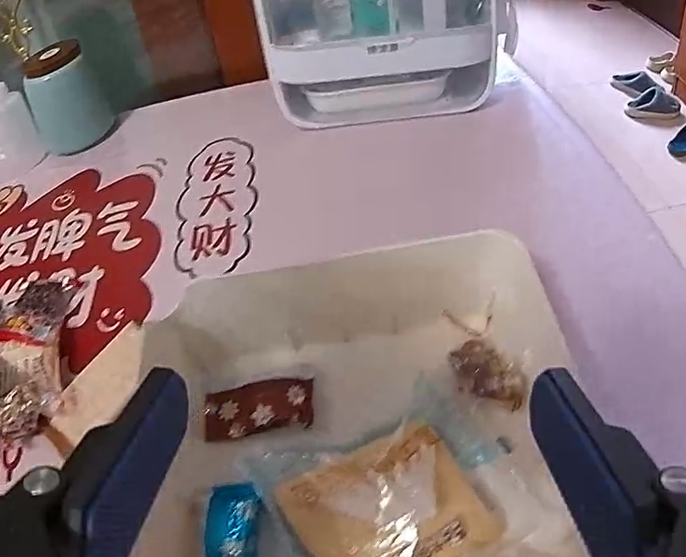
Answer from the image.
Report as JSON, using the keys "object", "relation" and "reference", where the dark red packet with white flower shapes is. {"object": "dark red packet with white flower shapes", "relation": "in", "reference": "pale open container"}
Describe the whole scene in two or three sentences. A pale, open container holding several small wrapped packets sits on a light purple surface printed with red Chinese lettering. Behind it are a white unit with clear upper sections and a blue-green jar with a brown lid. Some slippers lie on the tiled floor at the upper right, and two dark gripper fingers reach in from the bottom of the view.
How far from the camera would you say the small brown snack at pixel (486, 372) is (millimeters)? The camera is 328 mm from the small brown snack at pixel (486, 372).
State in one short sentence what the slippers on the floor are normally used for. They are worn on the feet for walking around indoors.
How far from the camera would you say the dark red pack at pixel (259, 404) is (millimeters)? Maybe 344 mm.
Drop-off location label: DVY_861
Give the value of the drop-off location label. DVY_861
